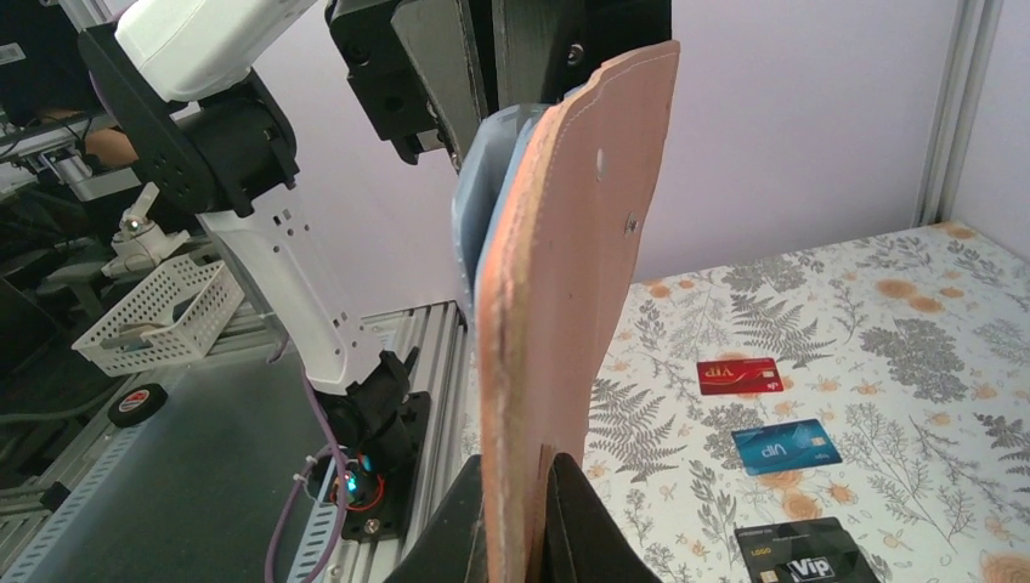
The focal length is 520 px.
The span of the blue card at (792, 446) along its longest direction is 8.4 cm.
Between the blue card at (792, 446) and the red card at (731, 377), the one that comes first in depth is the blue card.
